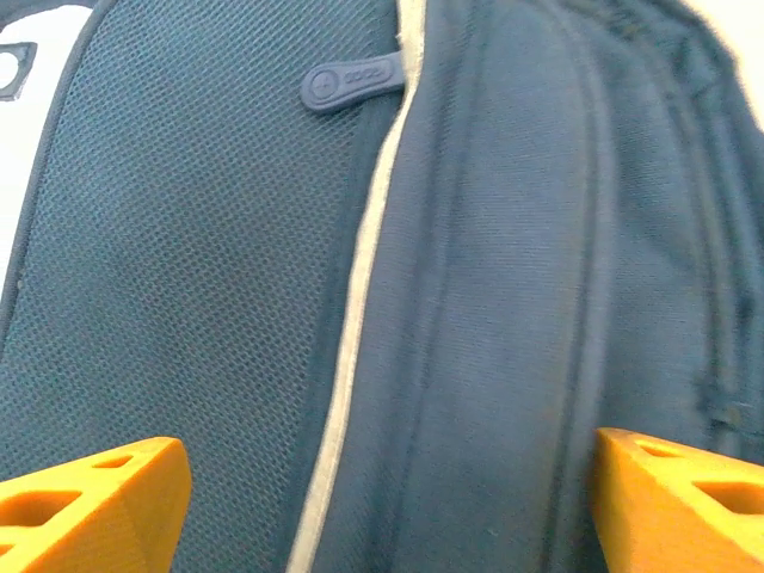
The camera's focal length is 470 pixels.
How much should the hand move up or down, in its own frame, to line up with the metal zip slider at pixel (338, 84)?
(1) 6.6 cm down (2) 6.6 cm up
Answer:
2
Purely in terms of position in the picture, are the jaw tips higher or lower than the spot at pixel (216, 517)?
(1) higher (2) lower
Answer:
1
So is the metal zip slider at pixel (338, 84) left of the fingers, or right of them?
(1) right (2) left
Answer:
2
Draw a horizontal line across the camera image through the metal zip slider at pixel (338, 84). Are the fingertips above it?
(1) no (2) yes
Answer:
1
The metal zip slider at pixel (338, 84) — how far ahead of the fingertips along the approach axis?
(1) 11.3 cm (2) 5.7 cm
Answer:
2
